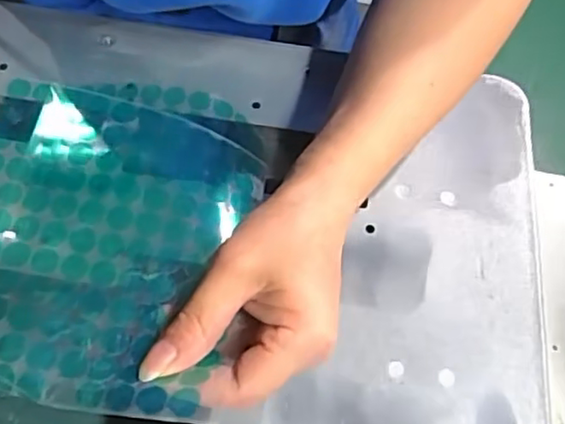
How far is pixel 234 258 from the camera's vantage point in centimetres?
24.8

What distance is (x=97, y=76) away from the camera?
35.4 centimetres

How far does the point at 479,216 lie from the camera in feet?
1.110

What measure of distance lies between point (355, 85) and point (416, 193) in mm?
73

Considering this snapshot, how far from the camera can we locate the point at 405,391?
29.5 centimetres

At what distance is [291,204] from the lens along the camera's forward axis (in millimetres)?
262

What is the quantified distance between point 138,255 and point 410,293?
0.135 meters

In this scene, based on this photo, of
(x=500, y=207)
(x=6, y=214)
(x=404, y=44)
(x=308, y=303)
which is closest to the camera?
(x=308, y=303)

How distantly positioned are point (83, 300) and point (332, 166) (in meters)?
0.122

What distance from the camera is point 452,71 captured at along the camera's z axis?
309 millimetres

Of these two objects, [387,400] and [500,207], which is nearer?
[387,400]

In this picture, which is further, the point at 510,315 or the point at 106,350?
the point at 510,315

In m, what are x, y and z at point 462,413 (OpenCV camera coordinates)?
(0.081, 0.091, 0.294)

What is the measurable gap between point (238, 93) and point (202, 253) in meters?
0.122

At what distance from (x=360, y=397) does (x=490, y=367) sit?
0.064m

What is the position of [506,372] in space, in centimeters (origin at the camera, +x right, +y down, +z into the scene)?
(10.4, 7.5, 30.4)

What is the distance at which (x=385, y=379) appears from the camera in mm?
296

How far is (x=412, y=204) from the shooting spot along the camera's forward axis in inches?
13.36

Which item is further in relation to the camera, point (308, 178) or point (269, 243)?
point (308, 178)

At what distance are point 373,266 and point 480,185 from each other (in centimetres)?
8.2

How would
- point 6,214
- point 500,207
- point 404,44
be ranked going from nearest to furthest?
point 6,214 → point 404,44 → point 500,207

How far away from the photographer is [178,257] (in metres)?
0.270

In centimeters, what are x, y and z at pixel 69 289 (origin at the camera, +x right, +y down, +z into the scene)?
(-9.0, 3.3, 26.0)
